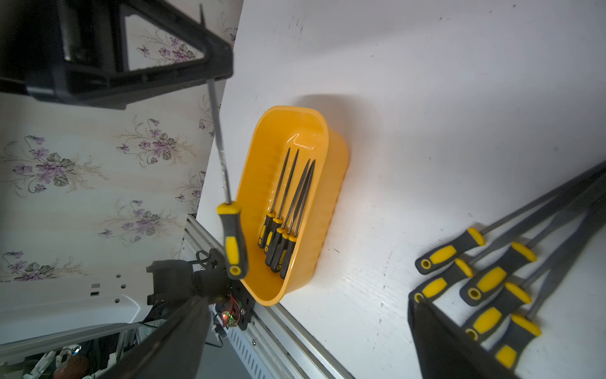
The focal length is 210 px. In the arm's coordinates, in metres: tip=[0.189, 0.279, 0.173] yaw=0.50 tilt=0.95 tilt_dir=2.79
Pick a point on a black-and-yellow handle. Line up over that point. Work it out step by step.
Black-and-yellow handle: at (436, 258)
Where the gripper would land: (414, 268)
Error right in the picture ≈ 0.021 m
Error up in the picture ≈ 0.011 m
Picture right, in the arm's axes = (cos(yaw), sin(yaw)) = (cos(0.50), sin(0.50)) = (0.878, 0.479)
Picture up, in the arm's axes = (-sin(yaw), cos(yaw)) = (-0.479, 0.878)
Move = error right · picture right + error up · picture up = 0.021 · (0.878, 0.479) + 0.011 · (-0.479, 0.878) = (0.013, 0.020) m
Goal = tip + move = (0.189, 0.279) + (0.013, 0.020) = (0.202, 0.299) m
Length of the move = √(0.013² + 0.020²) = 0.024 m
Lined up to begin with (within 0.02 m)? 0.024 ≥ 0.02, so no
